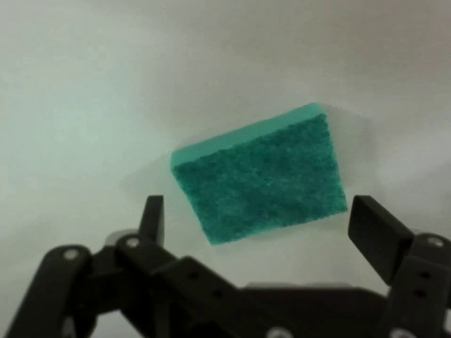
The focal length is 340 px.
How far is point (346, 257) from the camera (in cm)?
22.8
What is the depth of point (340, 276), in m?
0.236
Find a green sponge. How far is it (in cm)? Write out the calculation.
Location: (264, 177)
Edge pixels: (188, 200), (336, 155)
Size in pixels = sqrt((336 - 188)^2 + (200 - 155)^2) = 155 px
Real size ≈ 8.2 cm
Distance = focal length * real size / size in pixels = 340 * 8.2 / 155 = 18.0 cm
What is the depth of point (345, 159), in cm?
19.3
